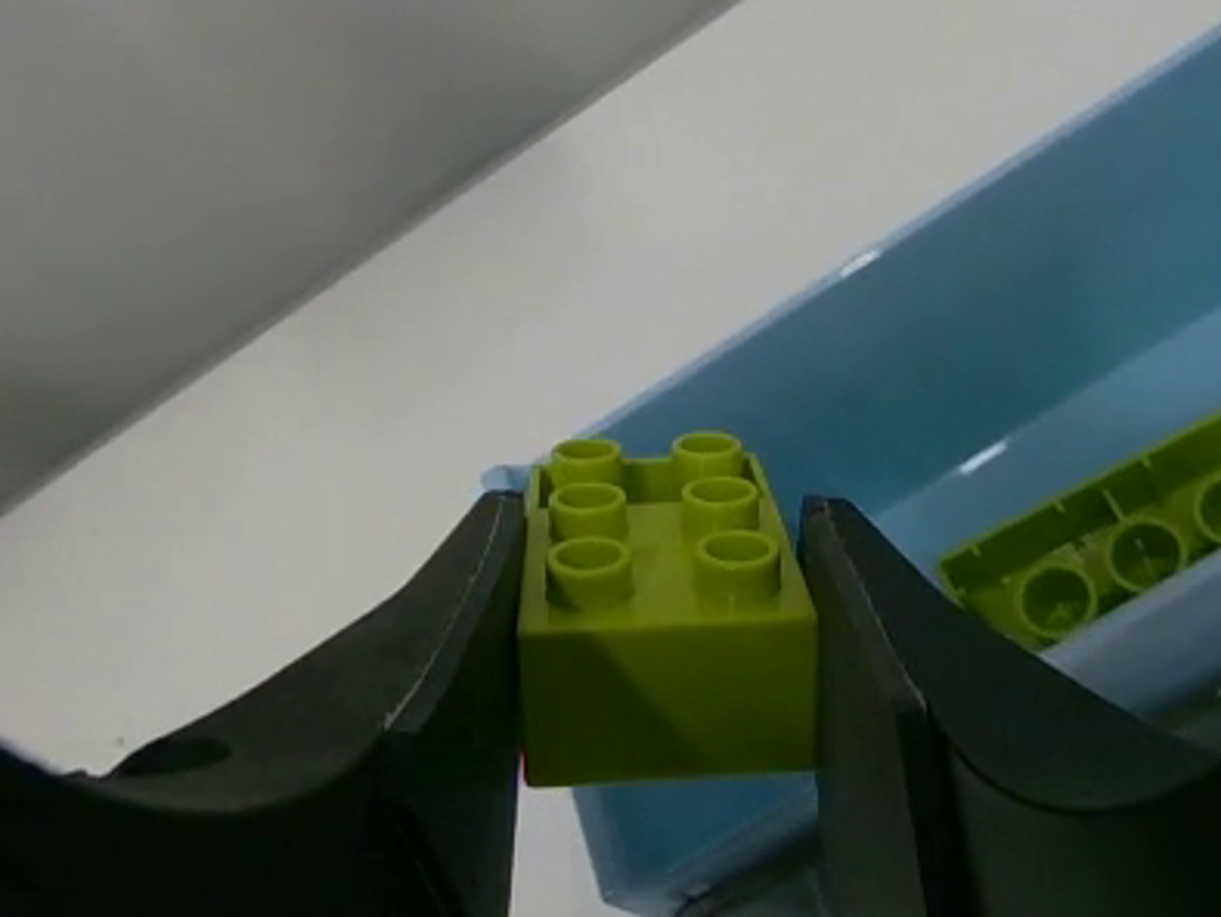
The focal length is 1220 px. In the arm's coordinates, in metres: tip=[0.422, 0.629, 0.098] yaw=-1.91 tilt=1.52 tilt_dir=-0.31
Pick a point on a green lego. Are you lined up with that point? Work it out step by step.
Green lego: pixel (664, 611)
Going straight down, the gripper lands at: (669, 532)
Offset right in the image ≈ 0.006 m
Offset up in the image ≈ -0.017 m
Image right, in the arm's axes = (cos(yaw), sin(yaw)) = (cos(-1.91), sin(-1.91)) = (-0.333, -0.943)
Image up, in the arm's axes = (-sin(yaw), cos(yaw)) = (0.943, -0.333)
Move = offset right · image right + offset up · image up = 0.006 · (-0.333, -0.943) + (-0.017) · (0.943, -0.333) = (-0.018, 0.000) m
Target = tip + move = (0.422, 0.629) + (-0.018, 0.000) = (0.404, 0.629) m
Length of the move = √((-0.018)² + 0.000²) = 0.018 m
Lined up (within 0.02 m)? 0.018 < 0.02, so yes
